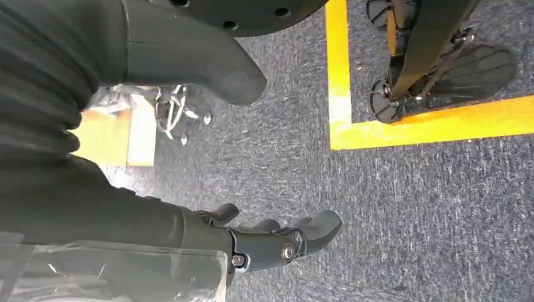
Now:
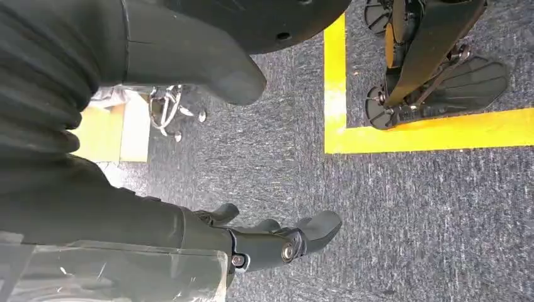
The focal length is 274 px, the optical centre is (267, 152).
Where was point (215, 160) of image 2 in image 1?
[221, 162]
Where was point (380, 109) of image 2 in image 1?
[385, 102]
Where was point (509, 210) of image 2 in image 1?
[522, 200]
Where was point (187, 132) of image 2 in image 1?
[192, 135]
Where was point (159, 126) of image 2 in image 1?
[165, 129]
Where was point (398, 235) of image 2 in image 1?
[407, 230]
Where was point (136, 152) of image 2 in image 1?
[143, 157]
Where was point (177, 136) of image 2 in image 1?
[183, 139]
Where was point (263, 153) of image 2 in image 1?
[268, 152]
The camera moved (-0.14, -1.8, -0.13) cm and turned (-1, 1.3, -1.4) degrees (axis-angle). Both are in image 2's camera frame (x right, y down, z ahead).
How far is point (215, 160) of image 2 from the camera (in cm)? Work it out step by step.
Same point in image 1: (221, 162)
Lens distortion: small
With the camera's turn undone = (221, 162) rotated by (1, -1.3, 1.4) degrees = (214, 156)
Parallax in y = 156 − 160 = -4 px, too small to triangulate
Estimated depth ≈ 102.2 cm
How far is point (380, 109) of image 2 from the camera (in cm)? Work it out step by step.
Same point in image 1: (385, 102)
Lens distortion: small
With the camera's turn undone = (385, 102) rotated by (1, -1.3, 1.4) degrees = (379, 100)
Parallax in y = 100 − 109 = -9 px, too small to triangulate
Estimated depth ≈ 59.6 cm
